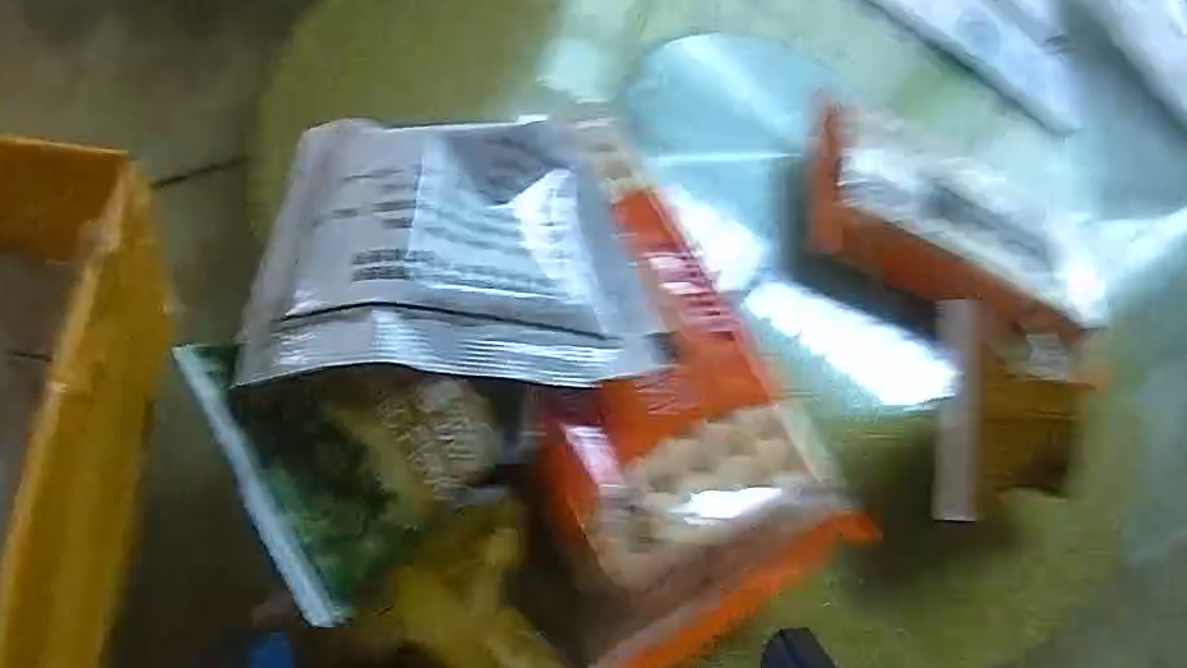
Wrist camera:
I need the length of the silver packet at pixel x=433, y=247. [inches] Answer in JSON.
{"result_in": 3}
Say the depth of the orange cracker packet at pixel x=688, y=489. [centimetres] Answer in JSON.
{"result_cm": 14}
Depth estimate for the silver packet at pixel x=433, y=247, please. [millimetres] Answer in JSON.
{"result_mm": 130}
